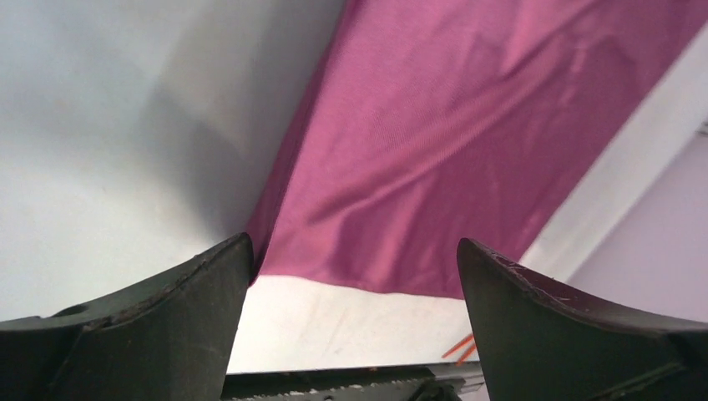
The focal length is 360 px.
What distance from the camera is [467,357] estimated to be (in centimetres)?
63.8

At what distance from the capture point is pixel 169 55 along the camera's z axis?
131mm

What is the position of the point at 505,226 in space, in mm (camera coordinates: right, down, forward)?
(173, 28, 413)

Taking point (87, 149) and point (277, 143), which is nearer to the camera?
point (87, 149)

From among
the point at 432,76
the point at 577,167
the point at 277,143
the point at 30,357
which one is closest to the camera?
the point at 30,357

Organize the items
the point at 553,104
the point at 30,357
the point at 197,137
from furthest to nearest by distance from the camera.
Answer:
the point at 553,104
the point at 197,137
the point at 30,357

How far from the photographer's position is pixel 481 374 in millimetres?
778

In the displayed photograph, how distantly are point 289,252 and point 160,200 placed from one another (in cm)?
8.4

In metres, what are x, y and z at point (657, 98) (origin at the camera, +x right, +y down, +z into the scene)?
(0.411, -0.142, 0.484)

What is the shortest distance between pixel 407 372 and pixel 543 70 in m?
0.417

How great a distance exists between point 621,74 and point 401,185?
303 mm

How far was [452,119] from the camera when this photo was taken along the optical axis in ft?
0.811

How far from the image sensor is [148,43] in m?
0.126

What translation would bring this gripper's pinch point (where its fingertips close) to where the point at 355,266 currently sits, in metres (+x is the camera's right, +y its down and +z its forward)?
(0.001, 0.032, 0.126)

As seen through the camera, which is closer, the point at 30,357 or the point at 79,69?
the point at 30,357

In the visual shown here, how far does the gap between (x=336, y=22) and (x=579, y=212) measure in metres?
0.548

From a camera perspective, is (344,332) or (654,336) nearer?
(654,336)

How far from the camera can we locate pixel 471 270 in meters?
0.130

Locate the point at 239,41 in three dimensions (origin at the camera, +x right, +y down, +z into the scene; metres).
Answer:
(-0.047, -0.064, 0.143)

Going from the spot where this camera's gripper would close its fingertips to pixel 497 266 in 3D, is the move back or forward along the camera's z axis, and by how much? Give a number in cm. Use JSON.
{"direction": "back", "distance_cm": 4.1}

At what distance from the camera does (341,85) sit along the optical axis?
0.182 m

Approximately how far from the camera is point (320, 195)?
212mm

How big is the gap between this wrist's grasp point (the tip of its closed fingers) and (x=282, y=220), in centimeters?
6.8

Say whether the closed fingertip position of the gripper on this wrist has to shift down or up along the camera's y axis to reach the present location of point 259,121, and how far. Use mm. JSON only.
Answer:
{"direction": "up", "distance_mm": 55}

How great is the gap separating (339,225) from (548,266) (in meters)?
0.540

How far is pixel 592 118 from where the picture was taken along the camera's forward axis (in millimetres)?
389

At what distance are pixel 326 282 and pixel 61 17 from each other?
0.205 metres
